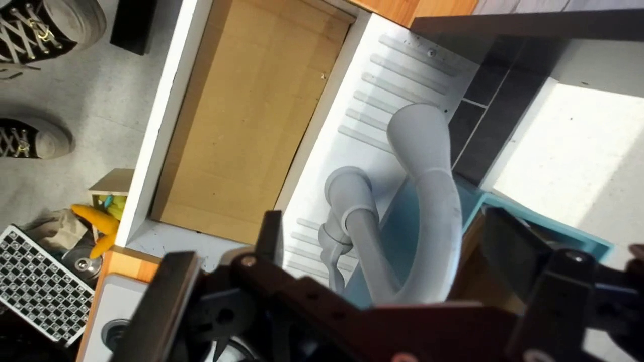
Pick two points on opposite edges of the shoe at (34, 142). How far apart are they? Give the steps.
True span ≈ 9.3 cm
Edge pixels: (34, 158), (35, 118)
Span in pixels = √((35 − 34)² + (158 − 118)²) = 40 px
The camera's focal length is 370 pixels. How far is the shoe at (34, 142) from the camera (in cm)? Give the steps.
Distance = focal length × true span / span in pixels = 370 × 9.3 / 40 = 86.0 cm
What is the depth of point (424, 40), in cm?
33.5
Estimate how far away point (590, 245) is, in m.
0.230
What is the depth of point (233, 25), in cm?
40.5
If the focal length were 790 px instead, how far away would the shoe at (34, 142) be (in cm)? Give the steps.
Distance = focal length × true span / span in pixels = 790 × 9.3 / 40 = 183.7 cm
